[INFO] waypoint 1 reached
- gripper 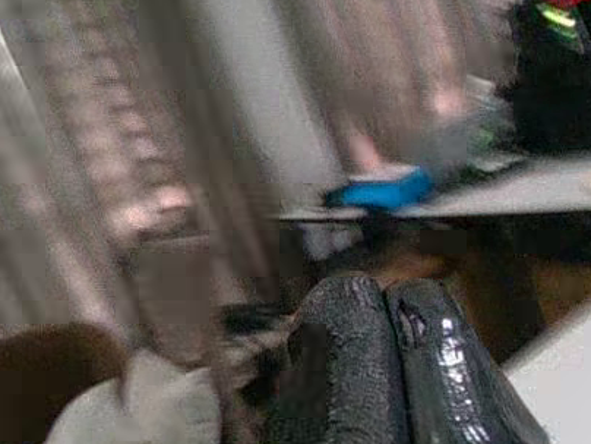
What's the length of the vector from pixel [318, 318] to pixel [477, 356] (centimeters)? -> 2.1 centimeters
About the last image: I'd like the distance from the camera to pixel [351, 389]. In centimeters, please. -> 6.4 centimeters
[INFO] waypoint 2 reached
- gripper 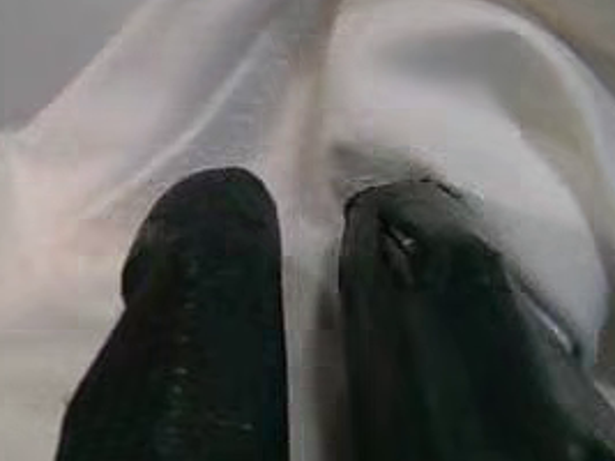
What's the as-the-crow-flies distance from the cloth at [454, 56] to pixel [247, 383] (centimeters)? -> 5.2 centimeters
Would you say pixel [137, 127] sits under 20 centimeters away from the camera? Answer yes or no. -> yes
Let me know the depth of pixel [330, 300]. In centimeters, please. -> 10.4 centimeters
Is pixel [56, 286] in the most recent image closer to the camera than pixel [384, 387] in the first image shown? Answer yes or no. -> no
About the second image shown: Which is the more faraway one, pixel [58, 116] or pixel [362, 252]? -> pixel [58, 116]
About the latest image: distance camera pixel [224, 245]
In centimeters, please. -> 8.1 centimeters
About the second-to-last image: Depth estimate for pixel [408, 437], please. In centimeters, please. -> 6.3 centimeters
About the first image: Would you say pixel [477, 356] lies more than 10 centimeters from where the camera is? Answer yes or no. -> no
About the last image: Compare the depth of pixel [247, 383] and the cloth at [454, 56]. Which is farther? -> the cloth at [454, 56]
